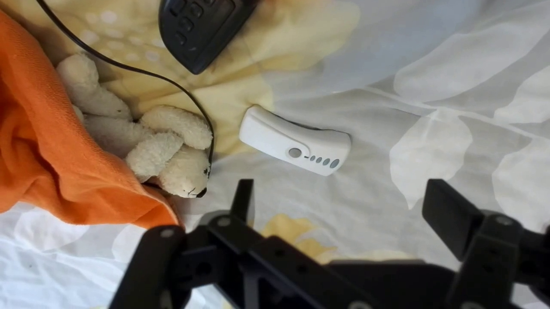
Prompt: If the pale plush toy were slid straight toward the large round grey button at pixel (294, 152), would it move left or right across the image?
A. left
B. right
Response: B

Prompt: With image x growing to the right, if the target is the pale plush toy and the gripper is at the large round grey button at pixel (294, 152), is the error (target x minus gripper x) positive or negative?
A. positive
B. negative
Response: B

